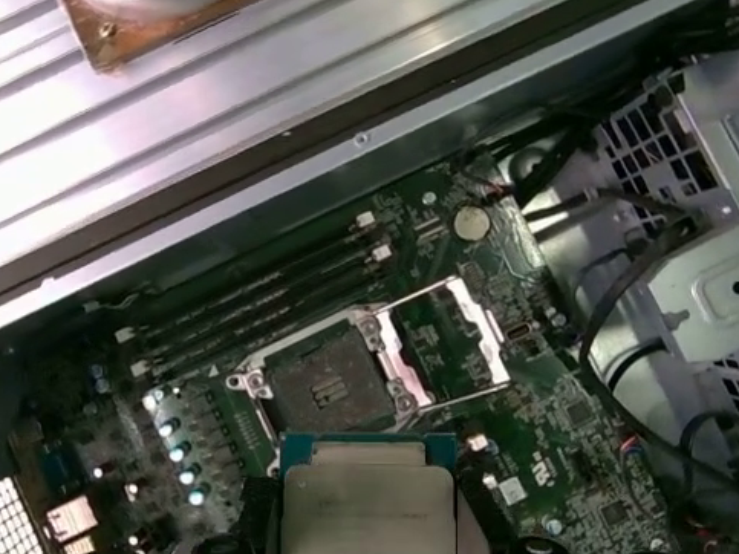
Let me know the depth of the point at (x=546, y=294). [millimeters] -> 354 millimeters
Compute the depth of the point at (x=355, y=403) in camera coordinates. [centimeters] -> 34.2 centimeters
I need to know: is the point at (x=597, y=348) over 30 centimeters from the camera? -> yes
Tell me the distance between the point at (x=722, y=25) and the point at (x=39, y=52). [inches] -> 14.9 inches
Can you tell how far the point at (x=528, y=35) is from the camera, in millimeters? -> 205 millimeters
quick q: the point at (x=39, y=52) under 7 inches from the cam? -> no
